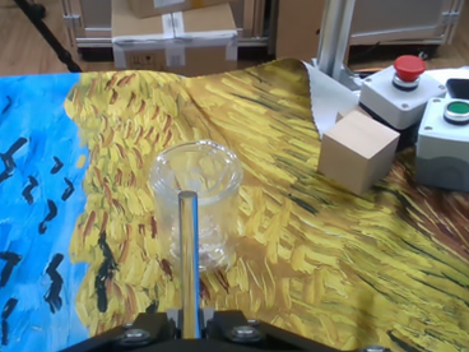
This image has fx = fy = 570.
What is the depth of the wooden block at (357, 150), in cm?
62.5
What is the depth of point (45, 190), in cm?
64.9
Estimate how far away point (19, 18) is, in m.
2.566
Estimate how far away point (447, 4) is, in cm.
209.4
